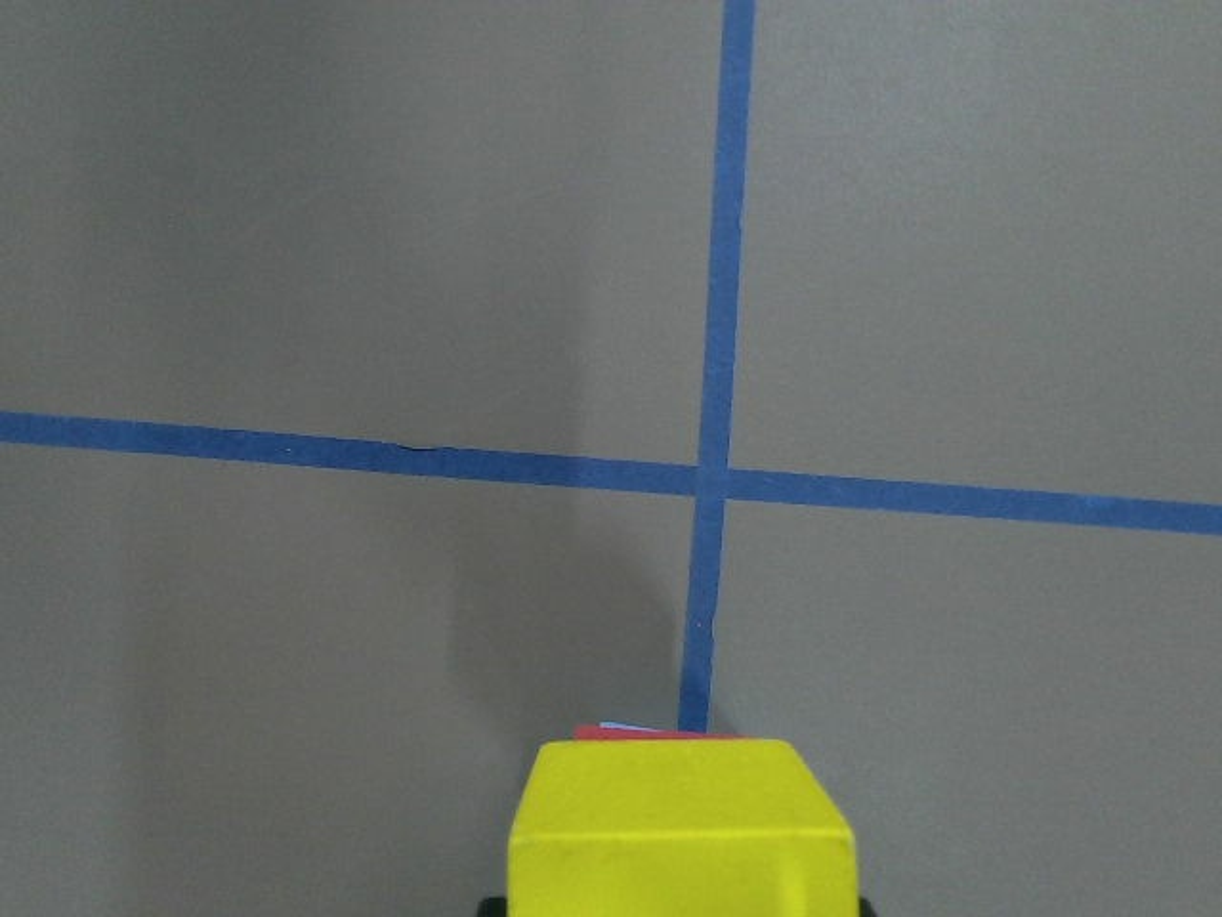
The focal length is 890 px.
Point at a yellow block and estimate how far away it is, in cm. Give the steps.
Pixel: (707, 826)
Opposite edges: (514, 828), (848, 828)
Size in pixels = 848 - 514 = 334 px
True size ~ 5.6 cm
Depth = focal length * true size / size in pixels = 890 * 5.6 / 334 = 14.9 cm
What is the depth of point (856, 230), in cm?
28.5
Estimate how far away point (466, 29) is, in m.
0.281
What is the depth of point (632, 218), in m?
0.284
